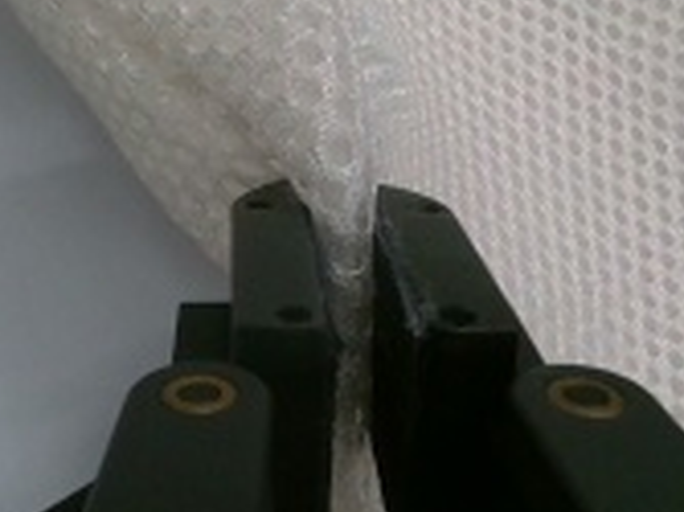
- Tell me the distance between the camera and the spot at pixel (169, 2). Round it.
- approximately 5 inches
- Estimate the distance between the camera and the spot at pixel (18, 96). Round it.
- approximately 6 inches
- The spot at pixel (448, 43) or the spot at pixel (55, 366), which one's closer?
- the spot at pixel (55, 366)
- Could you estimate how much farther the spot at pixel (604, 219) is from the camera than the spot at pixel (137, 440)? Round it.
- approximately 5 inches
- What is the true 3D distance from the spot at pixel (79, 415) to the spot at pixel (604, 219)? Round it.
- approximately 4 inches
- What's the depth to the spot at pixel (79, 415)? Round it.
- approximately 6 inches
